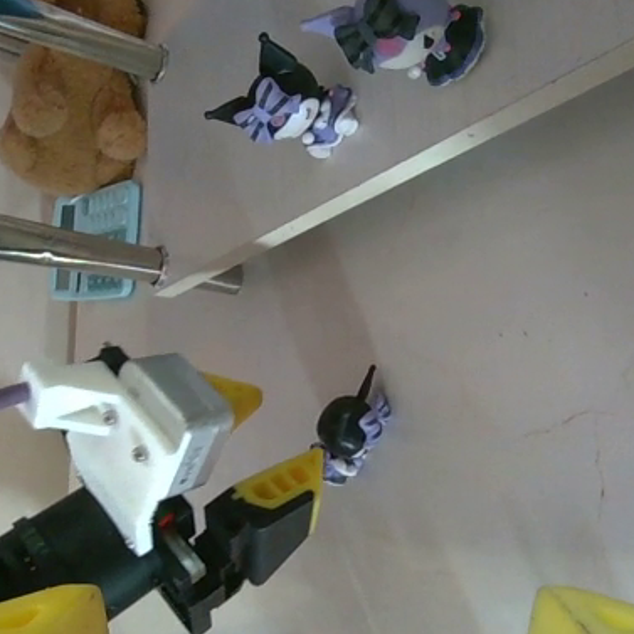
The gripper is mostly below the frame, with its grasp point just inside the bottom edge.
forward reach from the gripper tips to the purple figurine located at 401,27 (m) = 0.19
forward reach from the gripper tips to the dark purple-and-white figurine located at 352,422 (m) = 0.24
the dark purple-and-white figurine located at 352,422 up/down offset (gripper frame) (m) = 0.11 down
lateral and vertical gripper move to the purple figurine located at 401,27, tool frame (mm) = 29 right / 80 up
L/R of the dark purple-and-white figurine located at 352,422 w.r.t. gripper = right
